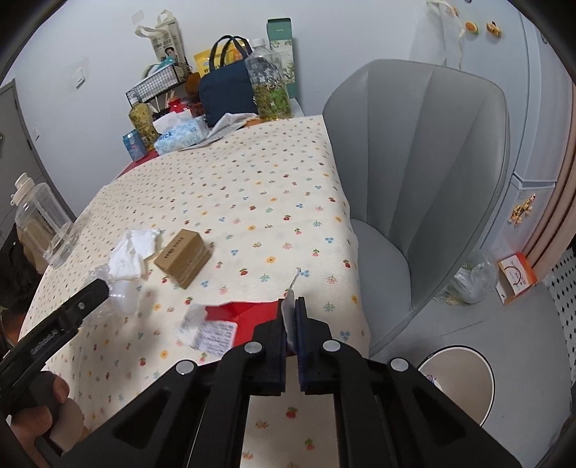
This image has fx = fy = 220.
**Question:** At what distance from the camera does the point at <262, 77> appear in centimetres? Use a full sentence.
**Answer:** The camera's distance to the point at <262, 77> comes out to 40.4 cm.

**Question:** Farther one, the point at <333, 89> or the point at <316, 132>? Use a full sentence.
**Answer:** In terms of distance to the camera, between the point at <333, 89> and the point at <316, 132> the larger belongs to the point at <333, 89>.

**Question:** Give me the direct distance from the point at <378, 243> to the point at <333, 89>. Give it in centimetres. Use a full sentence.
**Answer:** The estimated distance from the point at <333, 89> to the point at <378, 243> is 69.2 cm.

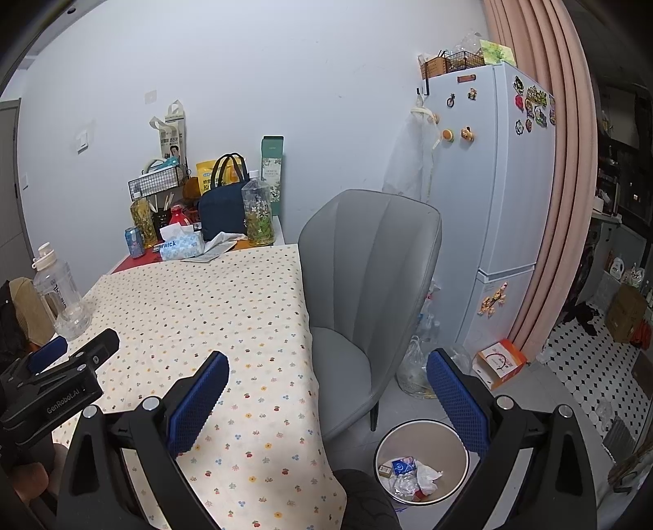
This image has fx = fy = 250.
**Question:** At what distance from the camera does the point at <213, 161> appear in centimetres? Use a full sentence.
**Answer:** The camera's distance to the point at <213, 161> comes out to 82.9 cm.

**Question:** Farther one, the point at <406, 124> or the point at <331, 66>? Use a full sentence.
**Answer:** In terms of distance to the camera, between the point at <406, 124> and the point at <331, 66> the larger belongs to the point at <406, 124>.

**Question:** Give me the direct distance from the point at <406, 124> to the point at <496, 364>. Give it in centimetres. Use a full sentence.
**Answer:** The estimated distance from the point at <496, 364> to the point at <406, 124> is 129.5 cm.

